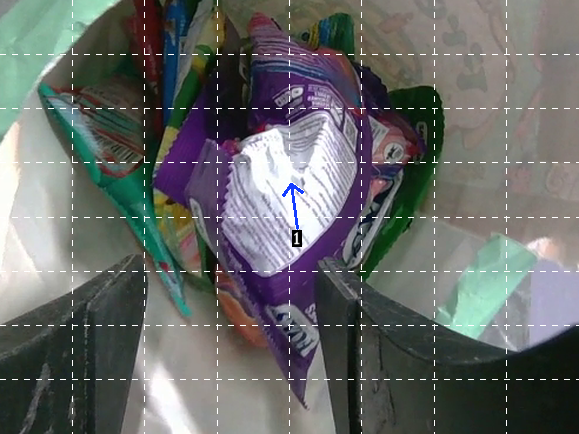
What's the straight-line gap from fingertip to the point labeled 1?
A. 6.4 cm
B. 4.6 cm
B
